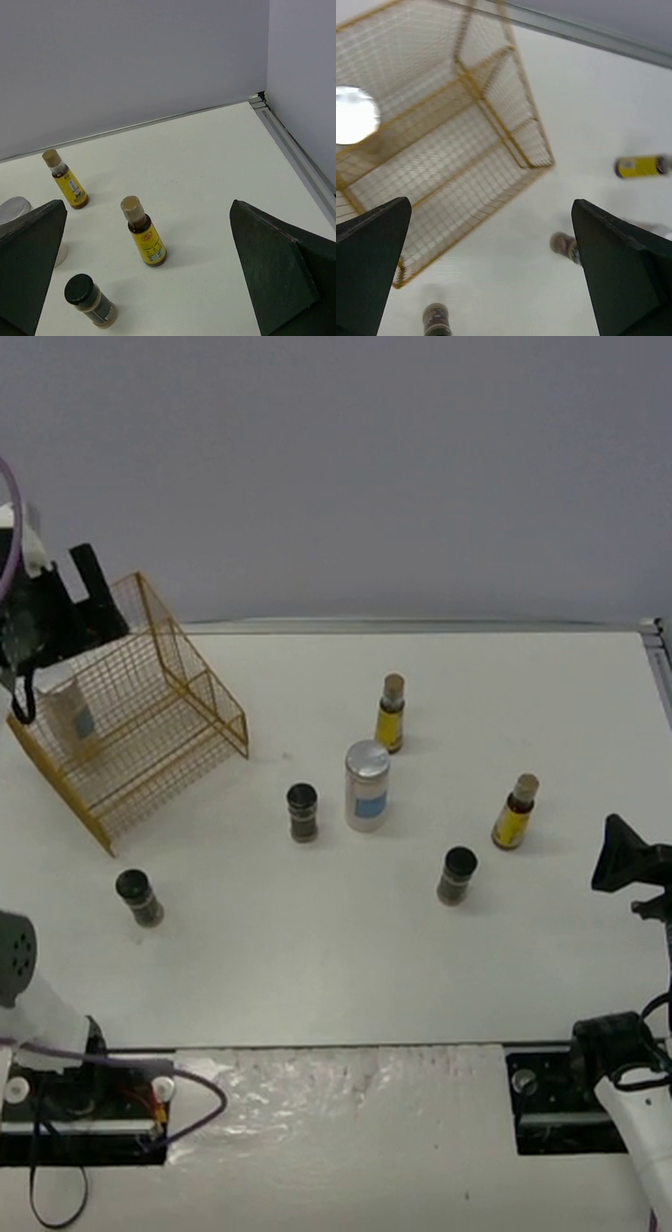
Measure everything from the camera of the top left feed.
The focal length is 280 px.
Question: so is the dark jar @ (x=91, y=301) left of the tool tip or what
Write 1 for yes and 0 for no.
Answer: 1

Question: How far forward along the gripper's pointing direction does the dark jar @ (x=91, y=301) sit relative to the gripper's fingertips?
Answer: approx. 2.0 cm

